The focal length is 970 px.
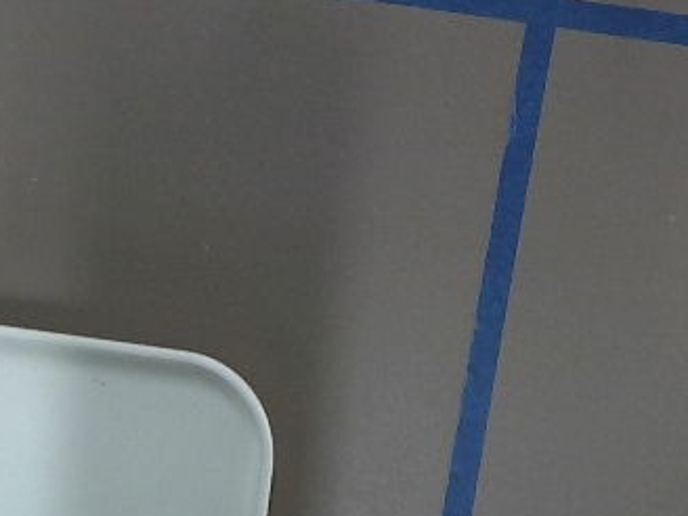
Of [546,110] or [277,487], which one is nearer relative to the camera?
[546,110]

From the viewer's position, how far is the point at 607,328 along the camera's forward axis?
0.334 metres

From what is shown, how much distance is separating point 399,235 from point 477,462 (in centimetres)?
8.3

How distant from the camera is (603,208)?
1.079ft

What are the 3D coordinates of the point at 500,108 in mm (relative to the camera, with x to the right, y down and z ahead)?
(53, -51, 327)

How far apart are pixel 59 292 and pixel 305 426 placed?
9.9 centimetres

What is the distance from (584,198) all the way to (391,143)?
0.068 meters

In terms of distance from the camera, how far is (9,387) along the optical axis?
13.66 inches

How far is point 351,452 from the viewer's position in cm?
34.4

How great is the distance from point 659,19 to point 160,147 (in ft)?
0.575

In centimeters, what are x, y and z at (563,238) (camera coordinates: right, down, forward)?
(7.4, -0.7, 33.1)

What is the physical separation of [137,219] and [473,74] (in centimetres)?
12.7

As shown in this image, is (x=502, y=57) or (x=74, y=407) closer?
(x=502, y=57)

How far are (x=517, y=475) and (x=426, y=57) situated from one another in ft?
0.483

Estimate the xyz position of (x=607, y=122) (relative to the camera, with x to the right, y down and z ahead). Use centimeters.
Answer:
(8.9, -4.6, 32.6)

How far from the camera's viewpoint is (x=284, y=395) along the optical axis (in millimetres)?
344

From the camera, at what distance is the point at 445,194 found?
33.2 centimetres

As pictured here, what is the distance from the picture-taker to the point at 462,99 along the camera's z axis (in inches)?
12.91

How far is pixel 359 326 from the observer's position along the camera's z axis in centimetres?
33.9

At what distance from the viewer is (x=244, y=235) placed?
1.110 ft
